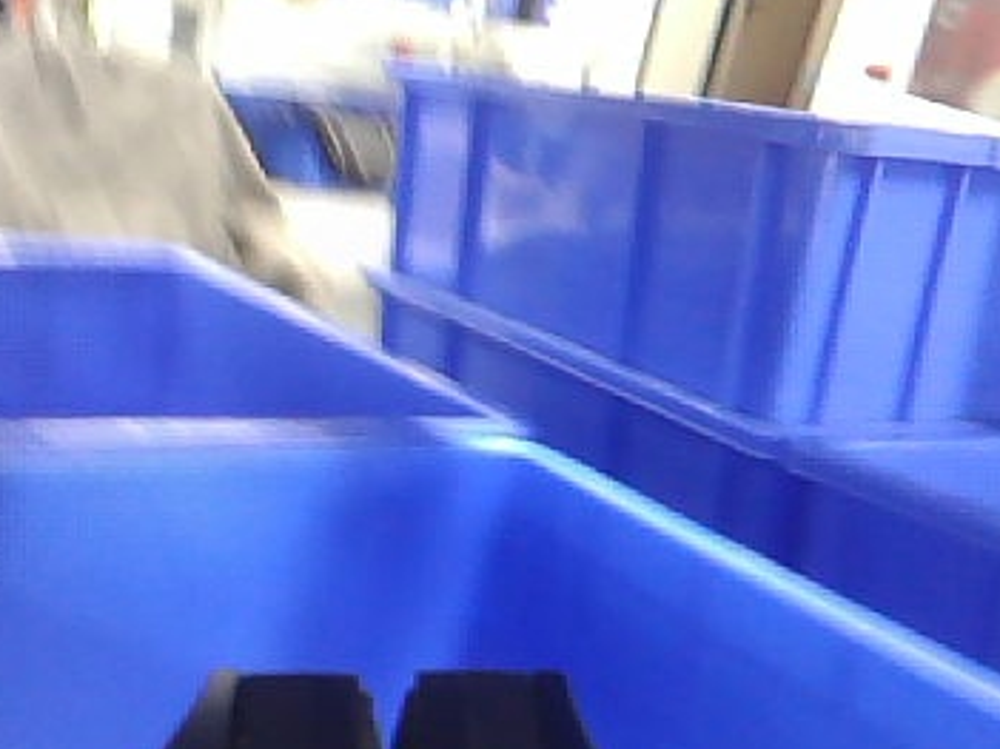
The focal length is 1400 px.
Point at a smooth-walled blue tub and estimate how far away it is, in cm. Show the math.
Pixel: (804, 269)
Opposite edges: (783, 423), (821, 121)
Apparent size = sqrt((821 - 783)**2 + (423 - 121)**2) = 304 px
Actual size ~ 15.0 cm
Depth = focal length * actual size / apparent size = 1400 * 15.0 / 304 = 69.1 cm
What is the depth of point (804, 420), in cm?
71.3
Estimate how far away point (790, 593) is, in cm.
43.4
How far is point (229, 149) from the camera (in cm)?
196.5
